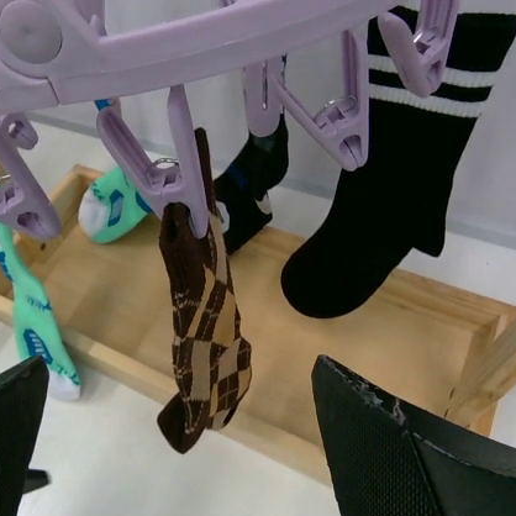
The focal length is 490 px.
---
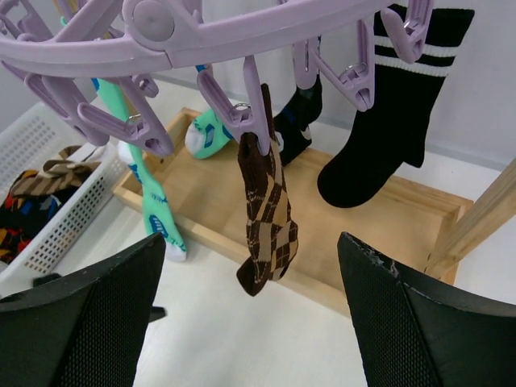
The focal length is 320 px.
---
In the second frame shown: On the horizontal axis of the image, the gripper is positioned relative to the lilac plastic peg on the left.
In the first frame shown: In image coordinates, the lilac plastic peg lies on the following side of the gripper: right.
